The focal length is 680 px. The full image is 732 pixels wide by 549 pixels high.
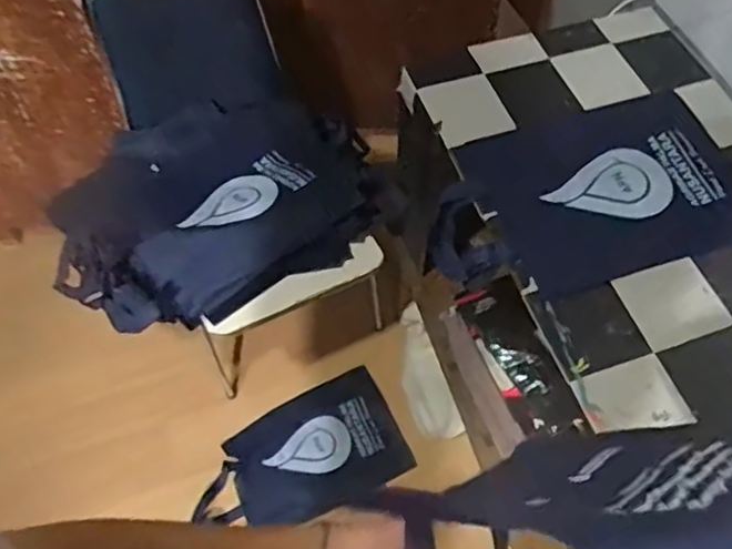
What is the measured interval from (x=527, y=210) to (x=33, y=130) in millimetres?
1184

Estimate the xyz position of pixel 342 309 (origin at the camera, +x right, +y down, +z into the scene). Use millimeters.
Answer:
(-62, 93, 1795)

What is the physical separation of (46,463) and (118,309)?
2.122 feet

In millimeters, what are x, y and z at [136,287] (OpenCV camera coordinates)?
(-432, 25, 1305)

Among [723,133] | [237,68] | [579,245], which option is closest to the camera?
[579,245]

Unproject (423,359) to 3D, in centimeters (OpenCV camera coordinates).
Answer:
(14.3, 21.2, 169.0)

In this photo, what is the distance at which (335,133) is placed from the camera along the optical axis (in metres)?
1.59

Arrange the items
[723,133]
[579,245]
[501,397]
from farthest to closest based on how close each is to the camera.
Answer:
[501,397]
[723,133]
[579,245]

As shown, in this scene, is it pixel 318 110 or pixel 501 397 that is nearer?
pixel 501 397

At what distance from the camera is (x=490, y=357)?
1306mm

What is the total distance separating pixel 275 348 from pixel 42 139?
75.4 centimetres

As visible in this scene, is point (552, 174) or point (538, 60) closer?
point (552, 174)

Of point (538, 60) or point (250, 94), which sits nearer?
point (538, 60)

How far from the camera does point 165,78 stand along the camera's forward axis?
1540mm

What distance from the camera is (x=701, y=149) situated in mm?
1076

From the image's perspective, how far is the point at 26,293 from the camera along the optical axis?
6.210 feet

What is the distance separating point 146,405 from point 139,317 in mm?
527

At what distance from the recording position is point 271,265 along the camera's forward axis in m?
1.36

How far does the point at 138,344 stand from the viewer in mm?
1765

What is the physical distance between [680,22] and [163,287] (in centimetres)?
112.8

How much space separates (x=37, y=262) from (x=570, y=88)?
4.928ft

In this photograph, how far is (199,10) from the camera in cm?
142.6

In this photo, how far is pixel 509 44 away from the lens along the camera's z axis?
1229mm
